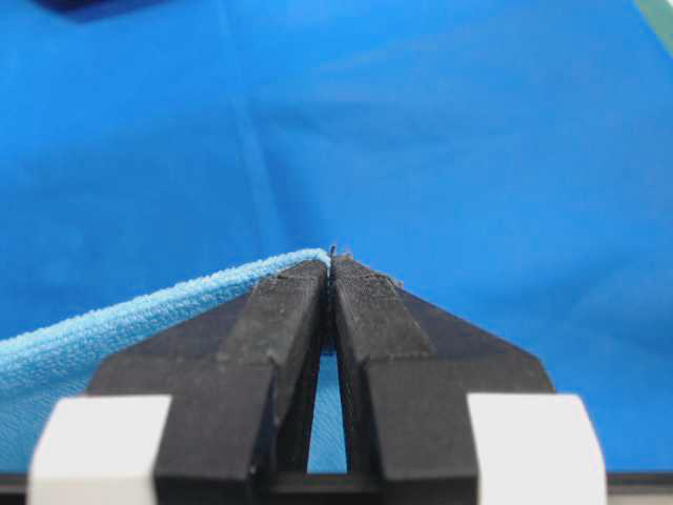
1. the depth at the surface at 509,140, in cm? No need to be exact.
35 cm
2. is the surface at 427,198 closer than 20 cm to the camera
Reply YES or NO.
NO
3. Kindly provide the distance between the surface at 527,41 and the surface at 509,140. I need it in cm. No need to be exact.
7 cm
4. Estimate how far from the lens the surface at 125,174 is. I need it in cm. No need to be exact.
37 cm
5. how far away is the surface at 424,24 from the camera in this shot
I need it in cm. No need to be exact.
39 cm
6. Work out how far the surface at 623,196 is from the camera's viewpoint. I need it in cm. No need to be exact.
32 cm
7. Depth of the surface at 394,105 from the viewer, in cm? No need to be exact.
37 cm
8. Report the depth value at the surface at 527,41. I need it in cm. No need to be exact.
37 cm
